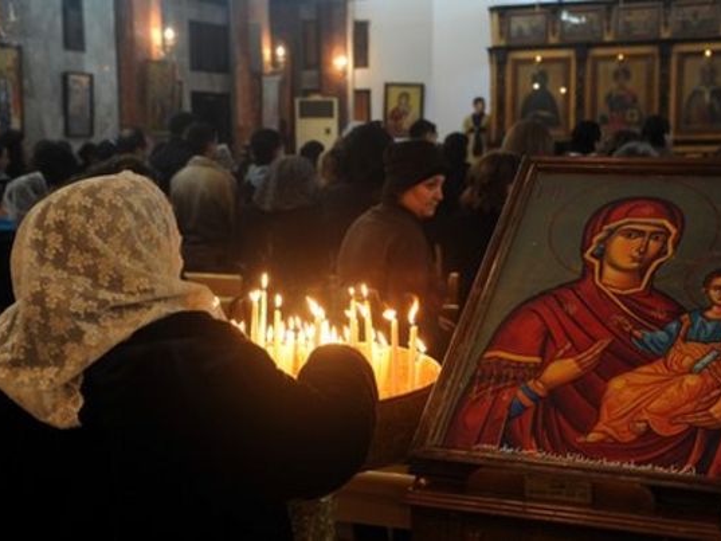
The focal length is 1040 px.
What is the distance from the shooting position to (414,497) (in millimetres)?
2131

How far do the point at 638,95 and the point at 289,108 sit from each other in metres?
6.85

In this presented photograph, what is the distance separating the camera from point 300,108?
18.5m

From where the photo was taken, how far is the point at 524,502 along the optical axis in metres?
2.05

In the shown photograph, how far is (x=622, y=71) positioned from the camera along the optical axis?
16306 millimetres

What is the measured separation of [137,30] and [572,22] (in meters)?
6.78

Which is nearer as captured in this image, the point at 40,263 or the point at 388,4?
the point at 40,263

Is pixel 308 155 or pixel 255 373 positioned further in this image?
pixel 308 155

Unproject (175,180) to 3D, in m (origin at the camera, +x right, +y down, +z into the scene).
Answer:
(-1.14, -0.55, 6.40)

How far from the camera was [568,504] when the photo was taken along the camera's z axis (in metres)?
2.01

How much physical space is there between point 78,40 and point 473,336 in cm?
1296

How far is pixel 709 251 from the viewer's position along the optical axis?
7.30 ft

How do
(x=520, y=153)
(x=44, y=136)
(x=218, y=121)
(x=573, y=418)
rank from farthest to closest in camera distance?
(x=218, y=121) → (x=44, y=136) → (x=520, y=153) → (x=573, y=418)

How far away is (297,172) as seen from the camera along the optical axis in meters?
5.84

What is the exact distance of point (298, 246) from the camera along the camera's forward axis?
19.1ft

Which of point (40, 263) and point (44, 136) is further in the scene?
point (44, 136)

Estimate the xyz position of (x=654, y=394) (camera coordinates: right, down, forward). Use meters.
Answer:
(0.58, 0.24, 2.05)

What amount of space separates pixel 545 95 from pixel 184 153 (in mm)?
10564

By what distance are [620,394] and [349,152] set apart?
335 centimetres

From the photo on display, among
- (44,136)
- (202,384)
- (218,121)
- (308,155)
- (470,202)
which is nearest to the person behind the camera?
(202,384)

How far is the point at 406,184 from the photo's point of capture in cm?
377

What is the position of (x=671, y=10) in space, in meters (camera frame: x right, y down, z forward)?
(4.83, -4.04, 16.03)

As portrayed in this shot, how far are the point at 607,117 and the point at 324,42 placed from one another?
21.4ft
